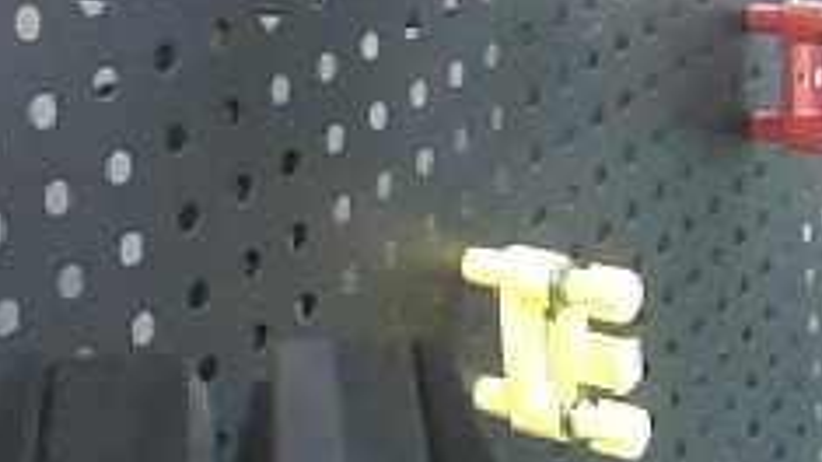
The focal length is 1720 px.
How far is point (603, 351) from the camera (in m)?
0.375
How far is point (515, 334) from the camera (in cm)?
38.0
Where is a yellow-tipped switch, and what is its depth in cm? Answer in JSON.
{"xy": [564, 383], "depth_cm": 37.6}
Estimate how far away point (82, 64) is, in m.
0.301
